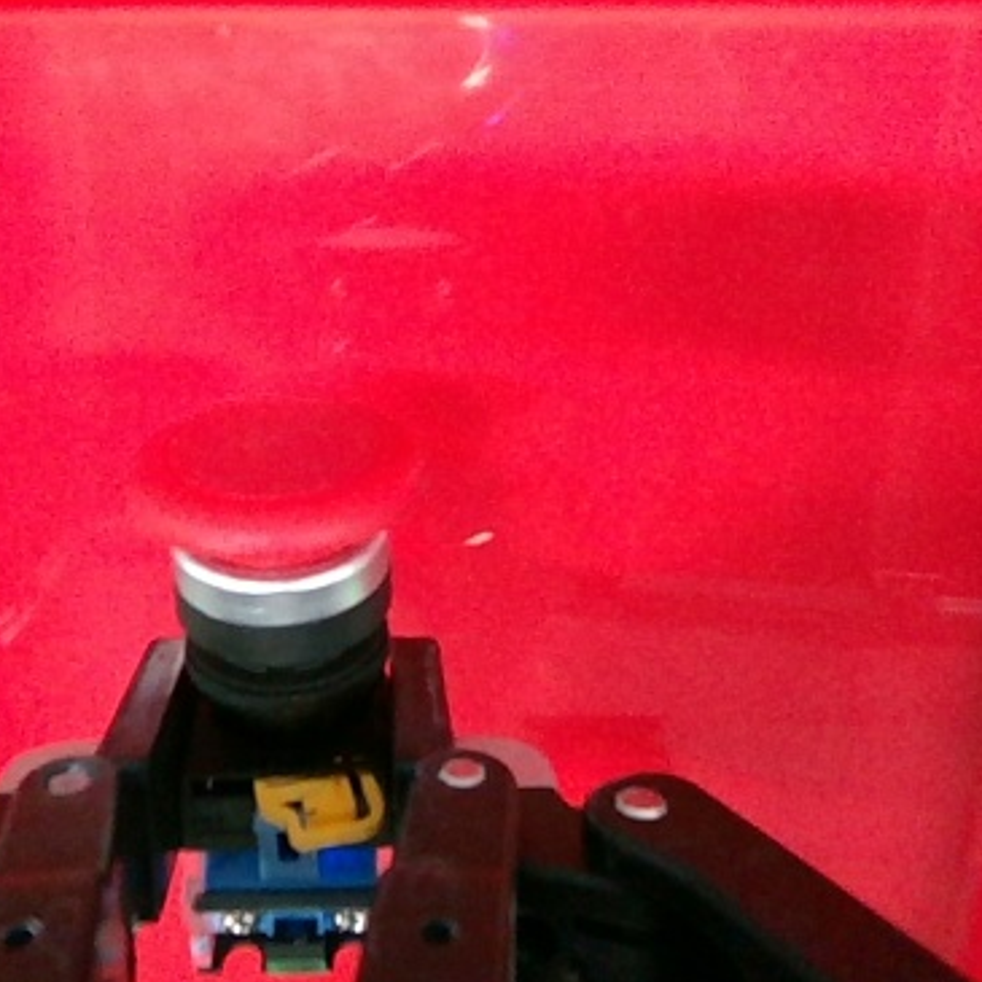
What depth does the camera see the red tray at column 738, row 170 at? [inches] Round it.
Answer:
7 inches
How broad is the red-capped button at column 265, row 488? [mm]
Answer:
34 millimetres
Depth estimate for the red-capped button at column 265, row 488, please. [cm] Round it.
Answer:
13 centimetres
